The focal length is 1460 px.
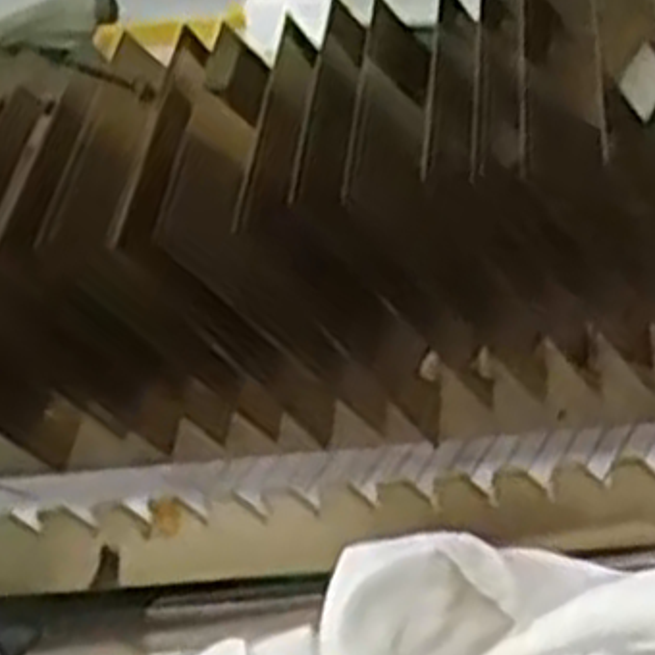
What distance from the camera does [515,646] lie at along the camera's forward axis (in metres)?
0.32

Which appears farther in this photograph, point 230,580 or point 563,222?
point 230,580

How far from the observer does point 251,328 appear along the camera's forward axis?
1.129 feet

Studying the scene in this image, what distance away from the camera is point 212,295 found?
0.34 meters

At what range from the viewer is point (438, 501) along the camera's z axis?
34.4 cm

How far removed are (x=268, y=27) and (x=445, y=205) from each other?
27.4 cm

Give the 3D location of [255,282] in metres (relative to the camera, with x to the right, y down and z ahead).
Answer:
(-0.016, -0.010, 0.336)

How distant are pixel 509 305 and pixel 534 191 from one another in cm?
3.6

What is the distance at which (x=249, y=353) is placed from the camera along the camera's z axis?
0.35 metres

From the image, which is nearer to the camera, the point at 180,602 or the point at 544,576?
the point at 544,576

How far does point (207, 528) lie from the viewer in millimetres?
357

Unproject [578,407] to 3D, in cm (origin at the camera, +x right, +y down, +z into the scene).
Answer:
(6.5, 2.1, 37.4)

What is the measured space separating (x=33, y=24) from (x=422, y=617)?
38.2 cm

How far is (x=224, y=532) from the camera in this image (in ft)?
1.17

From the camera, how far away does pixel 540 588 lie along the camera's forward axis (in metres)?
0.33

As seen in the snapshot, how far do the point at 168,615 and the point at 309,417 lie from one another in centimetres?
6.6

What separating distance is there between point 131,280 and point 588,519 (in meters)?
0.12

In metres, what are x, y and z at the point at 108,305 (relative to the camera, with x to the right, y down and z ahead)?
(-0.051, -0.005, 0.348)

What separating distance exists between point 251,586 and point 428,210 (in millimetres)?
108

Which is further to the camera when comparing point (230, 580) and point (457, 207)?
point (230, 580)

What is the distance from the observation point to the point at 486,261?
0.34m
